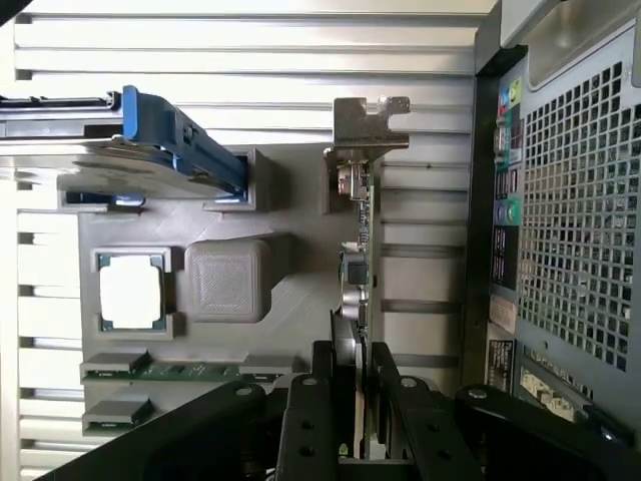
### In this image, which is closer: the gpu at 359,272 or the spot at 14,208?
gpu at 359,272

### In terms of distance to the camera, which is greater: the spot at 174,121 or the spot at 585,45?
spot at 585,45

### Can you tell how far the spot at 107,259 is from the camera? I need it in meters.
0.275

